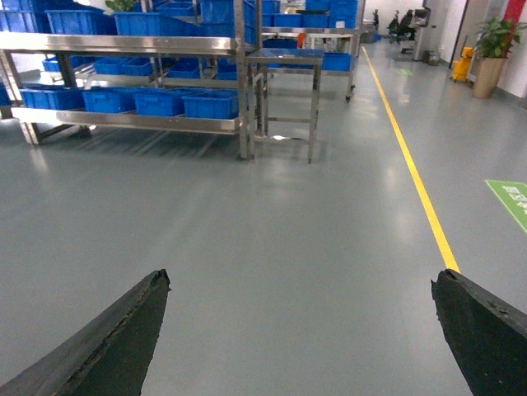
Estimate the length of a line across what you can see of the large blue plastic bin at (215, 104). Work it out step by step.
Physical span ≈ 39.6 cm
Edge pixels: (184, 104), (238, 104)
Span in the image = 238 - 184 = 54 px
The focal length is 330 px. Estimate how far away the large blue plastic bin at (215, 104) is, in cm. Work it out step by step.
Distance from the camera = focal length * physical span / span in the image = 330 * 39.6 / 54 = 242.0 cm
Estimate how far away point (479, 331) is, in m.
0.082
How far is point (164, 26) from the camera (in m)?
2.273
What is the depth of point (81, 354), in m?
0.066
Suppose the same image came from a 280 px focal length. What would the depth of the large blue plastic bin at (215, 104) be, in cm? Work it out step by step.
Distance from the camera = focal length * physical span / span in the image = 280 * 39.6 / 54 = 205.3 cm
